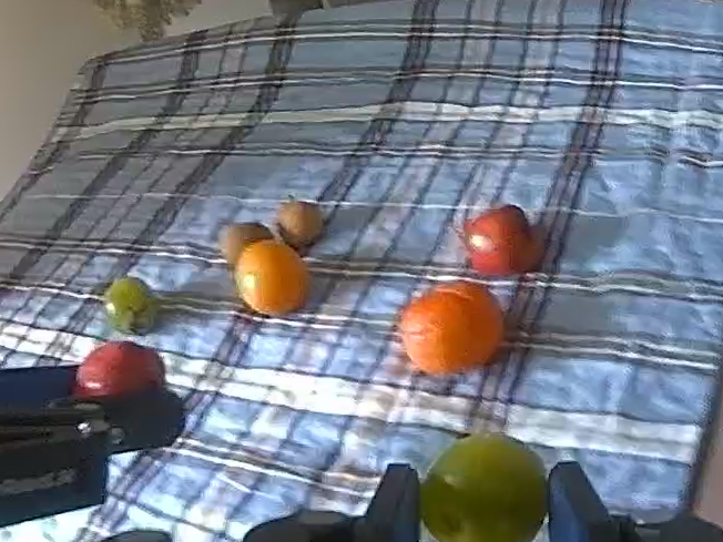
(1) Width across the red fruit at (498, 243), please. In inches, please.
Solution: 1.2 inches
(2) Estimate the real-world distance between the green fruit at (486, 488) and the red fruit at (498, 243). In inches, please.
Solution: 8.3 inches
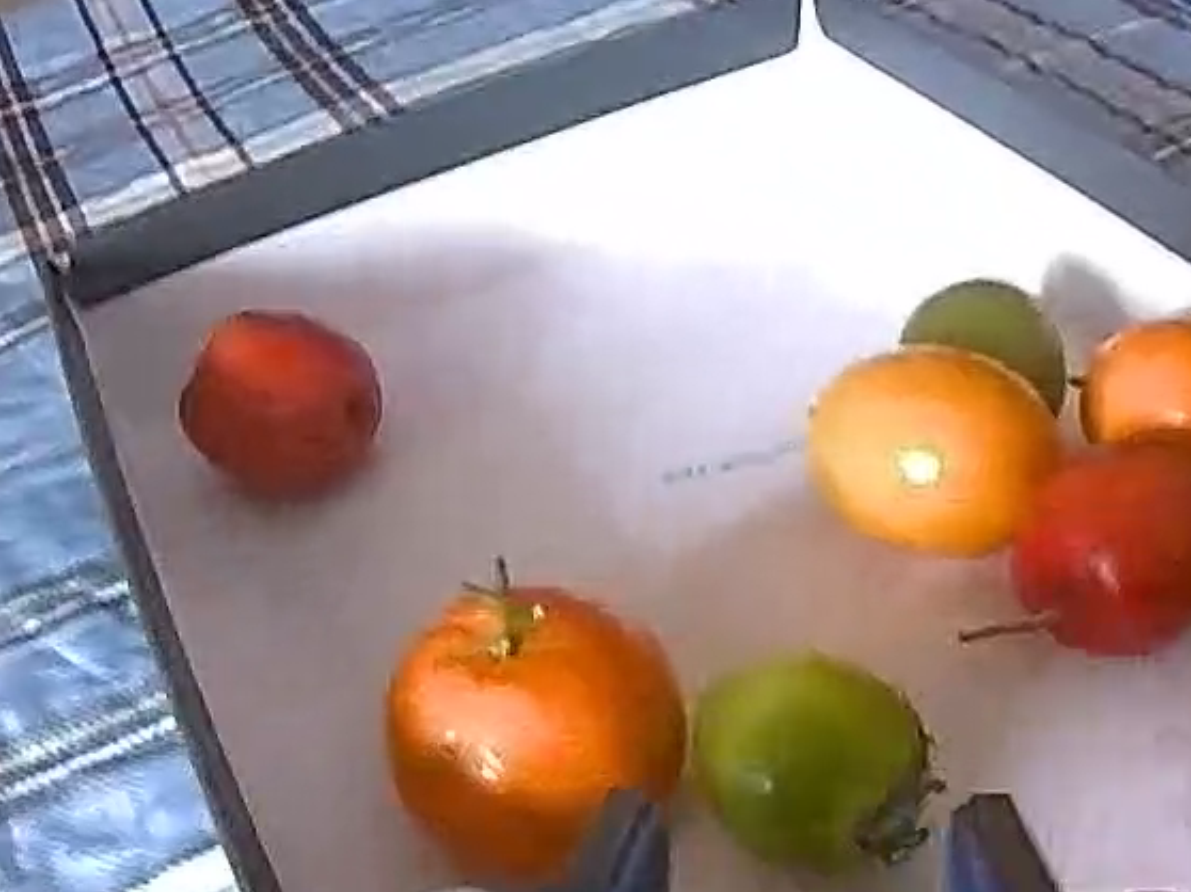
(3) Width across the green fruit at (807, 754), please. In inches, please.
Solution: 1.2 inches
